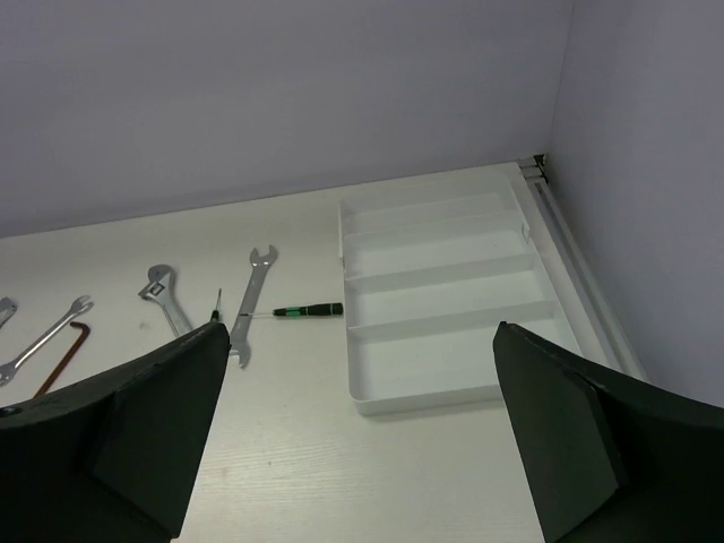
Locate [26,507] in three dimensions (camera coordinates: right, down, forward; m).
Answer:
(-0.048, 0.034, 0.064)

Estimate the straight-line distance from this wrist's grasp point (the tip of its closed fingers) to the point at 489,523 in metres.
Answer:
0.378

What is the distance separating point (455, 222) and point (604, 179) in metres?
0.206

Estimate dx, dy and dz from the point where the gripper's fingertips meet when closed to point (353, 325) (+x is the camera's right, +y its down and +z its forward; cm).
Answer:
(-0.6, 5.3, 44.8)

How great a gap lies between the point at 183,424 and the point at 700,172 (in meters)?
0.479

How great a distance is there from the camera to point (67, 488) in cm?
7.0

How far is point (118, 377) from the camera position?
96 millimetres

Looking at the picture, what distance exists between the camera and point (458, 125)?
732mm

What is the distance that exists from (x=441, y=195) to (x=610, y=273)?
281 mm

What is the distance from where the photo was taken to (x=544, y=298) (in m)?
0.581

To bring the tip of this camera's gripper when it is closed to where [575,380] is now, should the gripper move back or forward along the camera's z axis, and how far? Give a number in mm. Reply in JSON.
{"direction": "back", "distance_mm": 57}

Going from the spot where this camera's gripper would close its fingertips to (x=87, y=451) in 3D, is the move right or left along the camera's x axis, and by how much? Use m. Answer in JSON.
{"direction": "left", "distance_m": 0.046}

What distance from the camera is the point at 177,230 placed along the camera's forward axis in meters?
0.790

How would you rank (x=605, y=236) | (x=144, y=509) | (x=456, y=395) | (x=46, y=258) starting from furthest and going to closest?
(x=46, y=258)
(x=605, y=236)
(x=456, y=395)
(x=144, y=509)

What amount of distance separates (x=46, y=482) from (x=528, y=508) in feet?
1.529

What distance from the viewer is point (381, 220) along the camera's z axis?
0.725 m

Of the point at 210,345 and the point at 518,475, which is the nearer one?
the point at 210,345

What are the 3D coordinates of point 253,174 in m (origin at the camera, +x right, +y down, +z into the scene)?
(-0.185, -0.169, 0.793)

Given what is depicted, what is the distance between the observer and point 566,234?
2.186 ft

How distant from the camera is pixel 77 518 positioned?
0.243 feet

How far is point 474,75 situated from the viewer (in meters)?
0.669

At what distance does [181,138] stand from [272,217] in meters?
0.195

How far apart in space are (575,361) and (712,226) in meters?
0.404

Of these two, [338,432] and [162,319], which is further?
[162,319]

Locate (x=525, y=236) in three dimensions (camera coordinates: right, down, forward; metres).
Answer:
(0.237, -0.046, 0.630)

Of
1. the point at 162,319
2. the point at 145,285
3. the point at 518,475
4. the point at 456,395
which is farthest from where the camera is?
the point at 145,285

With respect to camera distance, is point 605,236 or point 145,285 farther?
point 145,285
